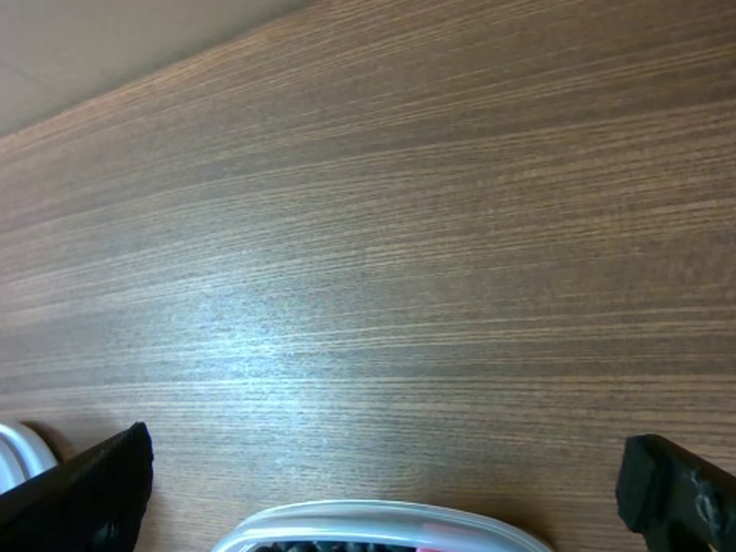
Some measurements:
Measured from the camera, the farther of pixel (373, 315) and pixel (175, 502) is pixel (175, 502).
The estimated depth of pixel (448, 313) from the camera is twenty-five centimetres.
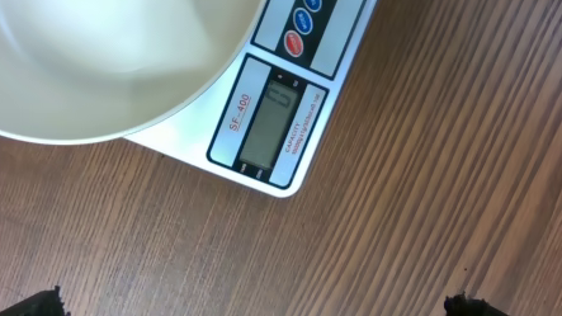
Measured from the camera, the farther of pixel (298, 265) and pixel (18, 9) is pixel (298, 265).
The estimated depth of pixel (442, 190) from the camera is twenty-eight centimetres.
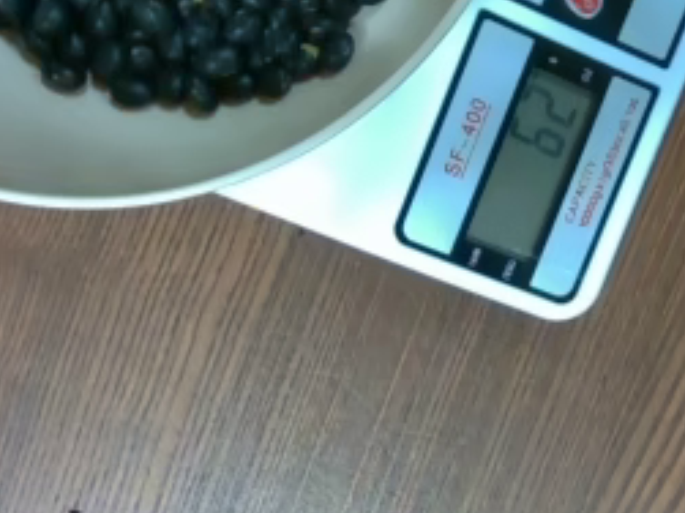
Measured from the camera, the farther of pixel (260, 47) and pixel (421, 394) is pixel (421, 394).
The estimated depth of pixel (669, 121) from the camera is twenty-six centimetres.
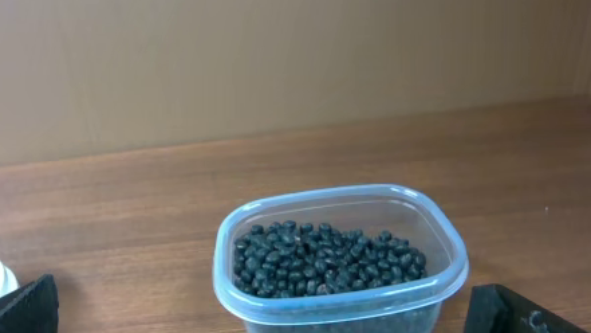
Measured from the camera, the farther of pixel (173, 325) and pixel (458, 38) is pixel (458, 38).
The estimated depth of pixel (483, 81) from the camera is sixty-six centimetres.
